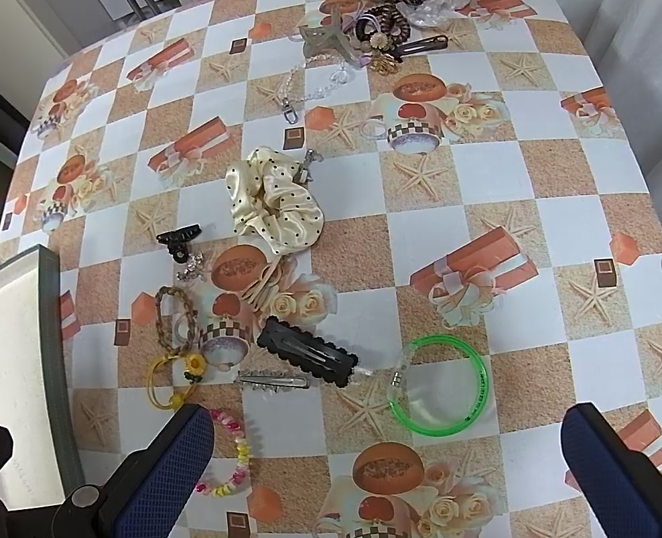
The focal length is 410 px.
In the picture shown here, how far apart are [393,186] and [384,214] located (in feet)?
0.09

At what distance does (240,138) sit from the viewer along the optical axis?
40.0 cm

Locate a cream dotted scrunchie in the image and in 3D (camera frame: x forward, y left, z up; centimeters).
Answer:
(273, 200), at (34.2, 4.9, 5.7)

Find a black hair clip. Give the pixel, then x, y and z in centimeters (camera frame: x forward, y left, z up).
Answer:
(307, 351), at (31.5, 1.9, -6.3)

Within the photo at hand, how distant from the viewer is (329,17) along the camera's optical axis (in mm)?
436

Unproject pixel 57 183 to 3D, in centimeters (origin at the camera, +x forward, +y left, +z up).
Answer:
(44.3, 35.9, 11.3)

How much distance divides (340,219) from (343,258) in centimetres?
3.6

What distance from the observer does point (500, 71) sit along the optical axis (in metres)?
0.38

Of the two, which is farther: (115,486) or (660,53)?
(660,53)

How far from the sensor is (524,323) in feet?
0.97

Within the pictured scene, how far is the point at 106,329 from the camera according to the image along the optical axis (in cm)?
36.4

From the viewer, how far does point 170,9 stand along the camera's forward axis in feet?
3.39

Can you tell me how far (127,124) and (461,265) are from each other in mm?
417

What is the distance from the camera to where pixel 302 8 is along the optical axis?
449mm

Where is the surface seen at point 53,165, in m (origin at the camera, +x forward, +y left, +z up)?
(0.456, 0.382, 0.142)

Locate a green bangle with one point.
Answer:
[441,386]

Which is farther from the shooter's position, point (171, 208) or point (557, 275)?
point (171, 208)

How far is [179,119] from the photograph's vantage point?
42.6 cm

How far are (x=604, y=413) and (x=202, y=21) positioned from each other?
25.34 inches

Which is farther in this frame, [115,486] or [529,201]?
[529,201]
